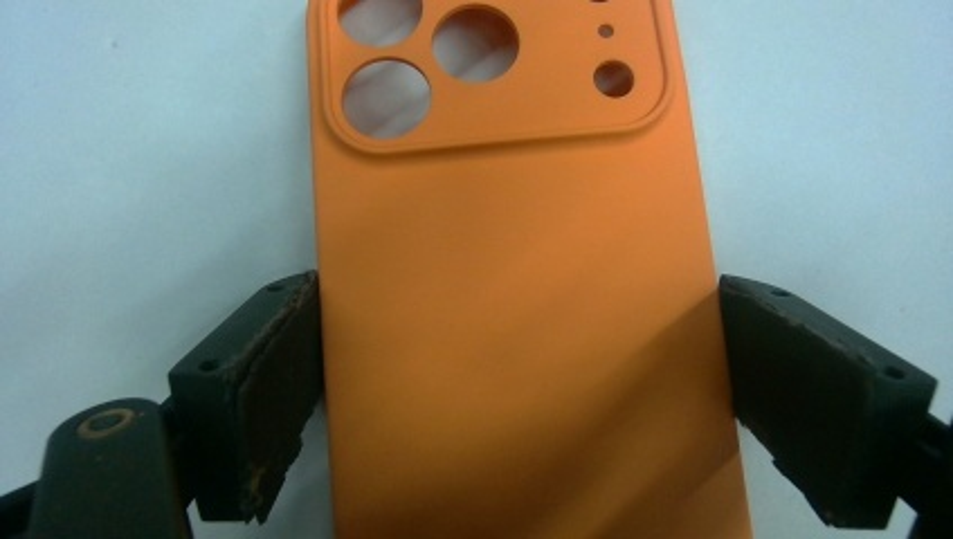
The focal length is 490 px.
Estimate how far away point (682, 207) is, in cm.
8.4
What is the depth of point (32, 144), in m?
0.110
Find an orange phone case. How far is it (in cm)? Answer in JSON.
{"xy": [531, 421], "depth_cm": 7.9}
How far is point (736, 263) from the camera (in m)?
0.105
